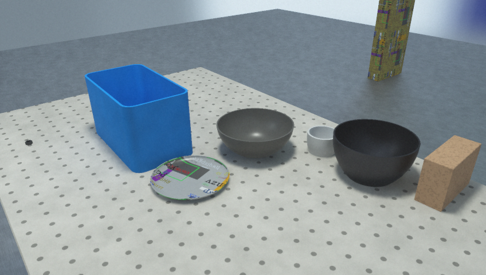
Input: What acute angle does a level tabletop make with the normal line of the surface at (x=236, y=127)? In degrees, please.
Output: 34°
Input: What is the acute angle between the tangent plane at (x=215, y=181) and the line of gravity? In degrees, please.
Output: 90°
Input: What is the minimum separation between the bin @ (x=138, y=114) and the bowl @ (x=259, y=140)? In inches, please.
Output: 2 inches
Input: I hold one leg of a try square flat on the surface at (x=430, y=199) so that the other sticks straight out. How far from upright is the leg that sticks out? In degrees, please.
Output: 90°
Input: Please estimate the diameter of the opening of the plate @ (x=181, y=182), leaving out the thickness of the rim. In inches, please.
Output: 6 inches
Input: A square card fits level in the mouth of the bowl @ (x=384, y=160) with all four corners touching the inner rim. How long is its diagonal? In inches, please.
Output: 6 inches
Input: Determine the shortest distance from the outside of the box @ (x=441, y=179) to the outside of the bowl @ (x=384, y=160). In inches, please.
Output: 1 inch
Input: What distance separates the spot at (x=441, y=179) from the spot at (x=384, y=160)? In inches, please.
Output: 4 inches
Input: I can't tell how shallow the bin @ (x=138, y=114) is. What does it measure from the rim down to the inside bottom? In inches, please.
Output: 5 inches
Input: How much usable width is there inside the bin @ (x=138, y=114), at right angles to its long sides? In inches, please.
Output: 5 inches
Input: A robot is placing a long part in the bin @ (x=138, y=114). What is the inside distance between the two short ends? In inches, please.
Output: 10 inches
